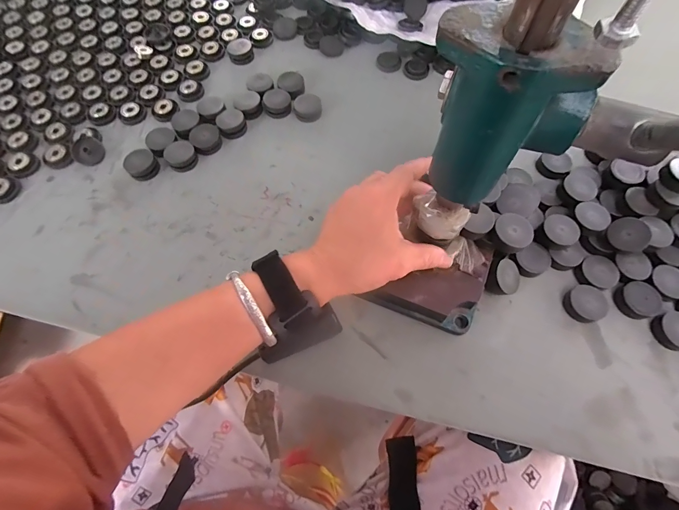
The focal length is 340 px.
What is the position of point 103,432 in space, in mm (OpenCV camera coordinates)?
(-132, 99, 192)

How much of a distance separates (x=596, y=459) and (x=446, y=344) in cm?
14.5

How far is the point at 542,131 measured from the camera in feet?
0.606

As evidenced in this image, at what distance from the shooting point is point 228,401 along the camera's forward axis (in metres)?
0.373

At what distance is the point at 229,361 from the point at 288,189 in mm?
206

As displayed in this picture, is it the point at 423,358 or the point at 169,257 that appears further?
the point at 169,257

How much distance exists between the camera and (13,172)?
39.0 centimetres

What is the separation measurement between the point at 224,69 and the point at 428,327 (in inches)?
16.34

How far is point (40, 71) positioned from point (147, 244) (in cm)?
32.8

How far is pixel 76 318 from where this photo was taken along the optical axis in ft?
1.063

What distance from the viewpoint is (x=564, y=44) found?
0.470ft

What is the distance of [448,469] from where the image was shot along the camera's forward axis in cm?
32.7

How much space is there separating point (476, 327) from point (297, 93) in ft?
1.101

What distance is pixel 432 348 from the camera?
30.9 centimetres

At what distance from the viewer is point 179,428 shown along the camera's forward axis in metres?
0.345

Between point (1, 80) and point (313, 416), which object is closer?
point (1, 80)

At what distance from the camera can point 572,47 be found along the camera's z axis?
0.469ft

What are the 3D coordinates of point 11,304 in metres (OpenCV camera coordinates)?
(-0.314, 0.048, 0.329)

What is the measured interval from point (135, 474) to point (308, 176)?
0.349 m

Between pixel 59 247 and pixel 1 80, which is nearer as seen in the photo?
pixel 59 247

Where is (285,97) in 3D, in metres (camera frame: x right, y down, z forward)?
(-0.066, -0.192, 0.420)

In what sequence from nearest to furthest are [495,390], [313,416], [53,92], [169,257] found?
[495,390] → [169,257] → [53,92] → [313,416]

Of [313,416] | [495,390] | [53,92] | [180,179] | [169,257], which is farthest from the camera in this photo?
[313,416]
